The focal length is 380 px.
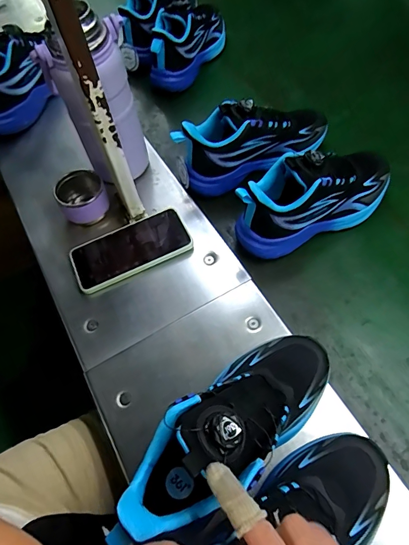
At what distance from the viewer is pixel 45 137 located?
0.675m

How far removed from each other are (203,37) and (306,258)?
50.8cm

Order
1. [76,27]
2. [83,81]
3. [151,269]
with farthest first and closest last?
[151,269]
[83,81]
[76,27]

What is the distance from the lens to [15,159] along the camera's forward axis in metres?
0.650

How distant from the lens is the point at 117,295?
0.510 m

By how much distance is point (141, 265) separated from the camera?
514mm

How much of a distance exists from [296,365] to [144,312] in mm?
204

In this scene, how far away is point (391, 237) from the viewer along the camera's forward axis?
0.538 m

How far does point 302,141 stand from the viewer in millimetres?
593

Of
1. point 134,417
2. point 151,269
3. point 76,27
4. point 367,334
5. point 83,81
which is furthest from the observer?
point 151,269

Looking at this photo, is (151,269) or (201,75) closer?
(151,269)

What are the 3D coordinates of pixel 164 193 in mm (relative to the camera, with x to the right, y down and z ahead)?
(-62, -120, 583)

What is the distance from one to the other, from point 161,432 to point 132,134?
40.8 cm

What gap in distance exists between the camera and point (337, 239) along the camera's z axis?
1.791ft

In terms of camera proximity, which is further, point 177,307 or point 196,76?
point 196,76

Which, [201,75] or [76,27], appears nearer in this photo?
[76,27]

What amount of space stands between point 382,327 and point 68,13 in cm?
47.1

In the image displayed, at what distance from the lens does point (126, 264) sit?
0.515m

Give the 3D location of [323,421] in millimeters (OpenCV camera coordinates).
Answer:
(129, 161, 412)

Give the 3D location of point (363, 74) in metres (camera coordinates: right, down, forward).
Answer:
(0.312, -0.388, 0.749)

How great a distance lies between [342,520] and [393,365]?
204 millimetres

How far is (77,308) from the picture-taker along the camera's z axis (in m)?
0.499

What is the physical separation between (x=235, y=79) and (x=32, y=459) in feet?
2.356
